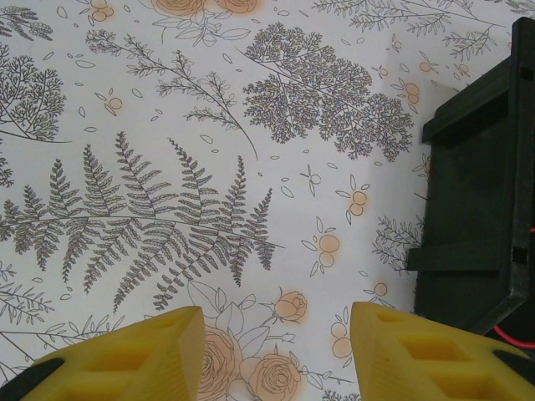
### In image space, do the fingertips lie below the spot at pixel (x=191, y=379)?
No.

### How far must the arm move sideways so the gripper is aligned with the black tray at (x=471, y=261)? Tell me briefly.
0.093 metres to the right, more or less.

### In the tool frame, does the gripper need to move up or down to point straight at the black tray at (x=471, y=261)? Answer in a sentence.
Go down.

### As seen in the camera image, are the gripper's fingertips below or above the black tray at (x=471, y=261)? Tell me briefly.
The gripper's fingertips appear below the black tray at (x=471, y=261) in the camera image.

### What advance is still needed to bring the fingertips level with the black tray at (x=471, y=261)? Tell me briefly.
0.056 metres ahead.

